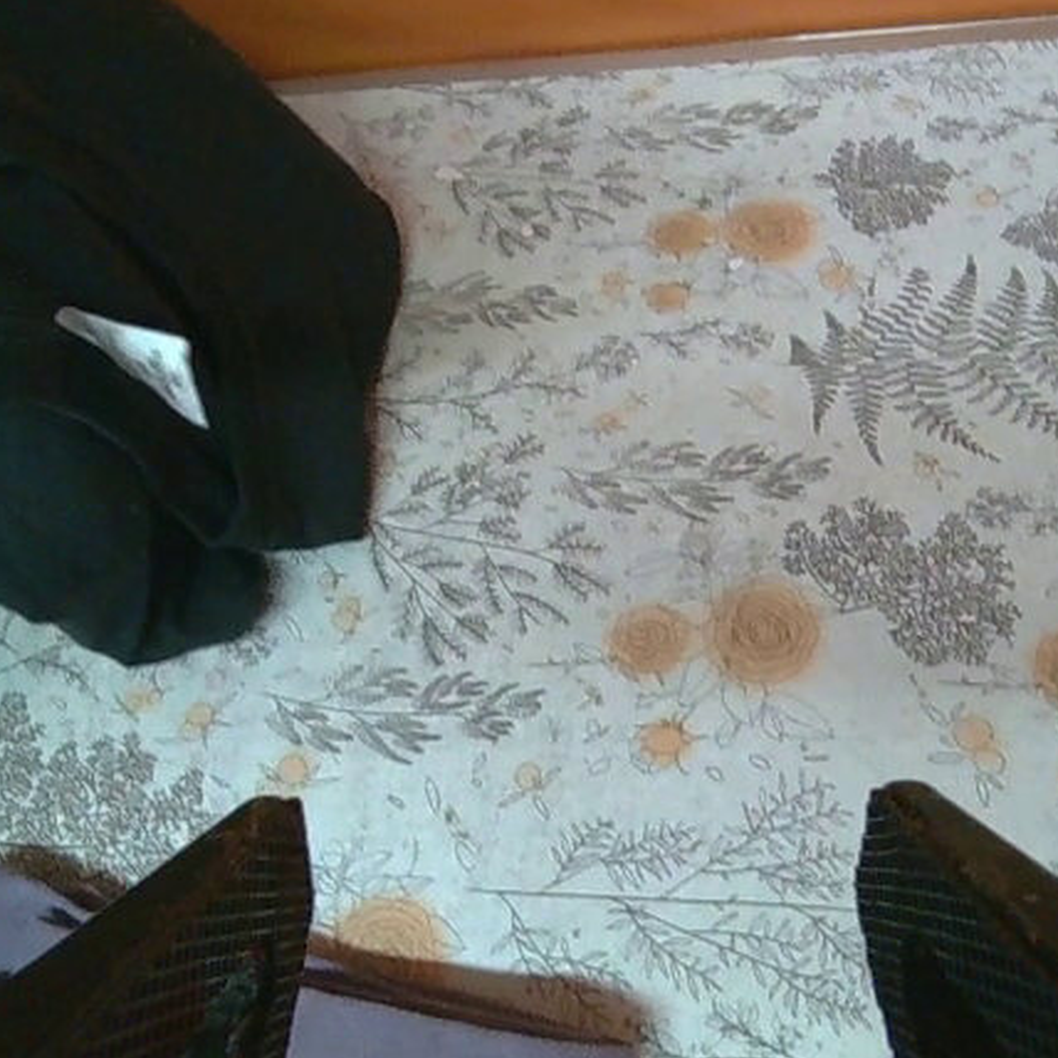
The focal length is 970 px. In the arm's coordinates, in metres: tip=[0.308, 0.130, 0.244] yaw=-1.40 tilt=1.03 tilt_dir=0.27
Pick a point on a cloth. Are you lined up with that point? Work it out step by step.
Cloth: pixel (8, 156)
Going straight down, the gripper lands at: (709, 1013)
Error right in the image ≈ -0.168 m
Error up in the image ≈ 0.205 m
Image right, in the arm's axes = (cos(yaw), sin(yaw)) = (cos(-1.40), sin(-1.40)) = (0.170, -0.985)
Image up, in the arm's axes = (-sin(yaw), cos(yaw)) = (0.985, 0.170)
Move = error right · image right + error up · image up = -0.168 · (0.170, -0.985) + 0.205 · (0.985, 0.170) = (0.173, 0.200) m
Target = tip + move = (0.308, 0.130) + (0.173, 0.200) = (0.481, 0.330) m
Distance to move = √(0.173² + 0.200²) = 0.264 m
Lined up (within 0.02 m)? 0.264 ≥ 0.02, so no
